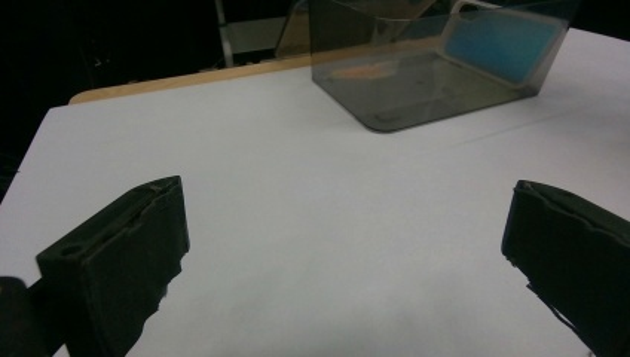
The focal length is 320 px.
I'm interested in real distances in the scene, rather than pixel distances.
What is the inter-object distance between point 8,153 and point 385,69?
1640mm

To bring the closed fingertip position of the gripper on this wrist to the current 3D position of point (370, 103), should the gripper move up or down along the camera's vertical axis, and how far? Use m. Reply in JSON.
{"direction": "up", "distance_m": 0.075}

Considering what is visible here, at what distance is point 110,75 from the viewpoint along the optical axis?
151.1cm

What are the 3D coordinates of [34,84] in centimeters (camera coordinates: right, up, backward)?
(-102.7, 34.8, -117.4)

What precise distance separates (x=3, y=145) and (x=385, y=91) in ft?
5.314

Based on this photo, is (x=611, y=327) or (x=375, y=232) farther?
(x=375, y=232)

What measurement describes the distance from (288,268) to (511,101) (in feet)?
1.020

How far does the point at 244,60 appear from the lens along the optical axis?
172.4 centimetres

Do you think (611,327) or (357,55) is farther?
(357,55)

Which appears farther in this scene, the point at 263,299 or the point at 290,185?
the point at 290,185

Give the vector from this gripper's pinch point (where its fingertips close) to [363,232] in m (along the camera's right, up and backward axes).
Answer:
(0.022, -0.028, -0.097)

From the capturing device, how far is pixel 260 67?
0.451 metres

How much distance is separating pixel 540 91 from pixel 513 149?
147 millimetres

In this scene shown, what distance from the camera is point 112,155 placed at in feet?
0.936

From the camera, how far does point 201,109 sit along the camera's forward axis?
35.1 centimetres

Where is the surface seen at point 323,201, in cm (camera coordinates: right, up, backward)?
(0.6, -1.6, -23.4)

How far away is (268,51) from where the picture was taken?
5.745 ft

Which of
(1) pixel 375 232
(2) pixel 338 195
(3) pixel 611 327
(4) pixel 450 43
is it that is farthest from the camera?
(4) pixel 450 43

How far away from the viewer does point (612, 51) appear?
473 millimetres

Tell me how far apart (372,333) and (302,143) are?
17.8 centimetres

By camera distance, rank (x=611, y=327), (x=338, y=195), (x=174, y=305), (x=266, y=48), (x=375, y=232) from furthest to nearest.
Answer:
(x=266, y=48)
(x=338, y=195)
(x=375, y=232)
(x=174, y=305)
(x=611, y=327)

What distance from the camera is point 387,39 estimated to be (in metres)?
0.251

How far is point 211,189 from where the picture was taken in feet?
0.810

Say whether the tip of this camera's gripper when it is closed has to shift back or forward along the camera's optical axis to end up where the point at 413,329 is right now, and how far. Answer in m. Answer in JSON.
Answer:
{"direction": "forward", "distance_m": 0.047}

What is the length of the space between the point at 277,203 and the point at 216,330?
3.77 inches

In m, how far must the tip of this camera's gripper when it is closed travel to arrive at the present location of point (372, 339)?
0.085

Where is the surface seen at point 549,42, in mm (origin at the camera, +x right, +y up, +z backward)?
(232, 135, -317)
